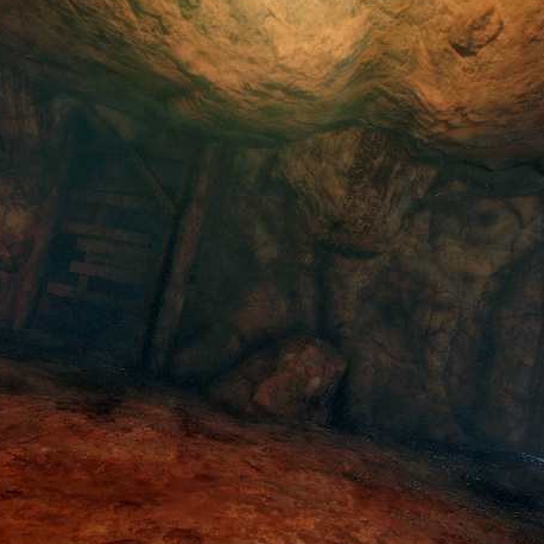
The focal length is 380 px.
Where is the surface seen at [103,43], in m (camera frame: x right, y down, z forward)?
(-2.13, -2.86, 5.18)

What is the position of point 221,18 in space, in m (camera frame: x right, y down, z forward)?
(-0.56, -2.82, 4.61)

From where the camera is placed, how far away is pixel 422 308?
8.03 metres

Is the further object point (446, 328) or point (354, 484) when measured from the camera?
point (446, 328)

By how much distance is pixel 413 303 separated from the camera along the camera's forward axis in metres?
8.12

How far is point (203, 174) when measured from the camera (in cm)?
711

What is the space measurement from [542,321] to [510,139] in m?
5.10

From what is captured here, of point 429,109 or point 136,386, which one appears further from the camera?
point 136,386

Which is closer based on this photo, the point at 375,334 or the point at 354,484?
the point at 354,484

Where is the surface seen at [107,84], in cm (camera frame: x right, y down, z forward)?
(-297, -333, 730)

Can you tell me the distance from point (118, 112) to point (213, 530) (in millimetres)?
8547

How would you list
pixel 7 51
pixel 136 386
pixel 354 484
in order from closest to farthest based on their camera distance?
pixel 354 484 < pixel 136 386 < pixel 7 51

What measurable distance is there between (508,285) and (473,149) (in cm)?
465

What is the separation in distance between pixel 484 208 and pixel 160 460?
739 cm

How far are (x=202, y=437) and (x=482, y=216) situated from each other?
6967mm

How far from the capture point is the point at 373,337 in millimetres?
7813

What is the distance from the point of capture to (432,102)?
4.99 m

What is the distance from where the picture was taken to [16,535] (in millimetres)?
1757

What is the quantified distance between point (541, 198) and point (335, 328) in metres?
4.81

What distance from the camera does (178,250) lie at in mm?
6859

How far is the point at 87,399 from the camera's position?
4340mm

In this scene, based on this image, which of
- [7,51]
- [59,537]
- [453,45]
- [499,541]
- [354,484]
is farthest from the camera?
[7,51]

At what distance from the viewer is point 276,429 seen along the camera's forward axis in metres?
4.85
